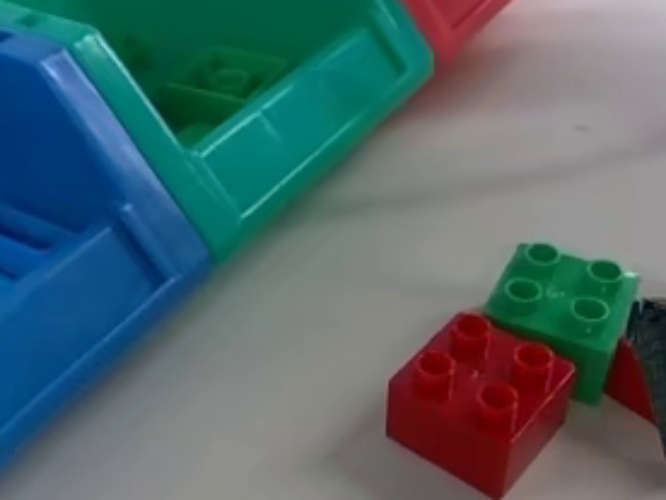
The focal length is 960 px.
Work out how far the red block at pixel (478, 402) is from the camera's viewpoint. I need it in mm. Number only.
208
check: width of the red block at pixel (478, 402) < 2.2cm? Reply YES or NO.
NO
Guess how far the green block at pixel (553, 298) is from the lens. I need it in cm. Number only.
23.5
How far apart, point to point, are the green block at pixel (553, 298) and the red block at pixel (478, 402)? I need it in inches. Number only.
1.7
